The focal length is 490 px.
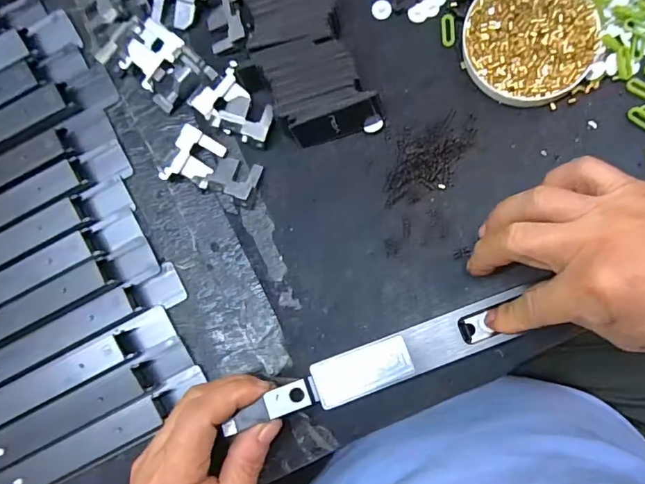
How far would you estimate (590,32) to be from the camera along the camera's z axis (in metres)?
0.273

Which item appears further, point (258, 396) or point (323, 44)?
point (323, 44)

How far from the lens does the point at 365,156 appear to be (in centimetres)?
30.1

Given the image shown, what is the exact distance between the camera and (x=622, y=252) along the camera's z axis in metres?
0.190

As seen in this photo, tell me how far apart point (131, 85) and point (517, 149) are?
0.804 ft

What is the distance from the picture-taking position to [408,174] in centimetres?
28.8

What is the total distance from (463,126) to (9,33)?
28.9 centimetres

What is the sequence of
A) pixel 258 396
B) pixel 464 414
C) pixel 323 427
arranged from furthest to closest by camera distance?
pixel 464 414, pixel 323 427, pixel 258 396

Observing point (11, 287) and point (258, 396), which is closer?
point (258, 396)

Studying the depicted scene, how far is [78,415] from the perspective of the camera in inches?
11.63

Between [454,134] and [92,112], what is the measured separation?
0.225 metres

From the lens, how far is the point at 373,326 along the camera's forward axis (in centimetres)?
28.3

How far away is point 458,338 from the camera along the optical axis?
254mm

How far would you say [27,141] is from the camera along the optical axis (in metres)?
0.325

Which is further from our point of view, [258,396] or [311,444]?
[311,444]

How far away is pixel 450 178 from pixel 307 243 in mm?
94

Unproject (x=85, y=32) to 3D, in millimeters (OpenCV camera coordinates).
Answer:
(-149, -134, 346)

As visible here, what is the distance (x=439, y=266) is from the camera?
11.12 inches

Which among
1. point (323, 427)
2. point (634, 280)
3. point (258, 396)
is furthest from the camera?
point (323, 427)

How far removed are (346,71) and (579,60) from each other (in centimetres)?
13.4

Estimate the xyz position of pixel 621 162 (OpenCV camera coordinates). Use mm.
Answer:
(176, -47, 272)

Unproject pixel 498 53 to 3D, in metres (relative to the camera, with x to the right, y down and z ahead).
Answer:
(0.103, -0.108, 0.282)

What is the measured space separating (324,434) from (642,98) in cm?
26.9
